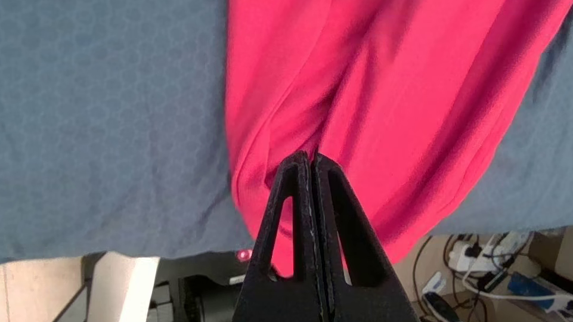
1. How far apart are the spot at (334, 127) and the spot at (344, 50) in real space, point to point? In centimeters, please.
about 3.9 centimeters
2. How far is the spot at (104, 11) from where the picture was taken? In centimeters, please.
about 16.4 centimeters
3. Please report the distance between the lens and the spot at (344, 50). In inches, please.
about 7.9 inches
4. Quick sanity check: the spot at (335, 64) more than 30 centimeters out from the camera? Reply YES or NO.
NO
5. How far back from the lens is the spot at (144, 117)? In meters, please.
about 0.184 meters
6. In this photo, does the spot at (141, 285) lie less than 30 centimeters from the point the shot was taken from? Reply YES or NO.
NO
